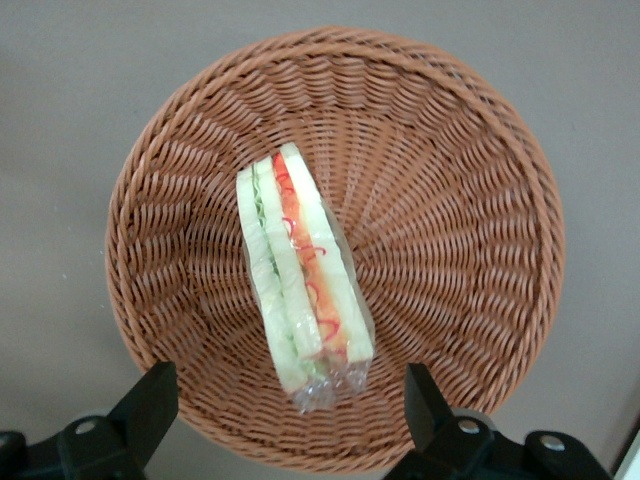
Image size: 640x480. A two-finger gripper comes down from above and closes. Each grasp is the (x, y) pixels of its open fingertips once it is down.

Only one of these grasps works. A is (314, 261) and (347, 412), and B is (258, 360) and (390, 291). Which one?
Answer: B

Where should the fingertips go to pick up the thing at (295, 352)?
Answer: [[238, 313], [377, 274]]

